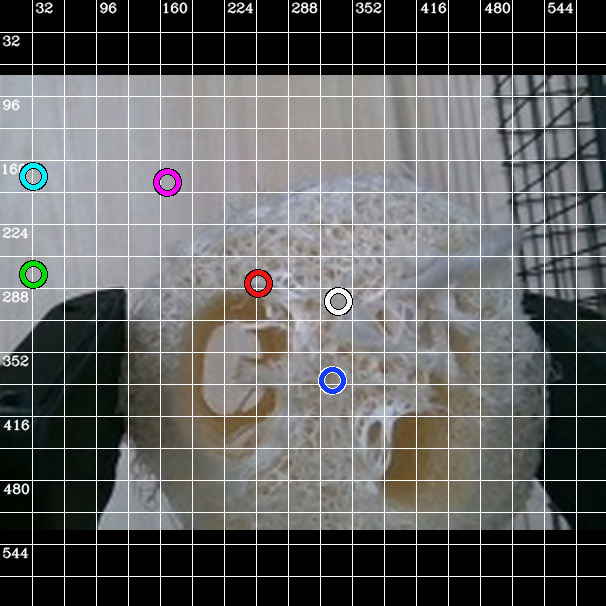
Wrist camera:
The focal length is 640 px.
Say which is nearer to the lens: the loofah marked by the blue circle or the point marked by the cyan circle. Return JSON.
{"result": "loofah marked by the blue circle"}

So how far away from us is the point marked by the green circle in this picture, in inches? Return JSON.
{"result_in": 9.1}

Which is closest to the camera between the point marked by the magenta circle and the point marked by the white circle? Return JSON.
{"result": "point marked by the white circle"}

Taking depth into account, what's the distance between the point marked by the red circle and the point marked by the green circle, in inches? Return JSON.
{"result_in": 6.9}

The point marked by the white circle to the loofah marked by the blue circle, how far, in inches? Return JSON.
{"result_in": 0.4}

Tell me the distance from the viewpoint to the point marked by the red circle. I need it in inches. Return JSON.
{"result_in": 3.3}

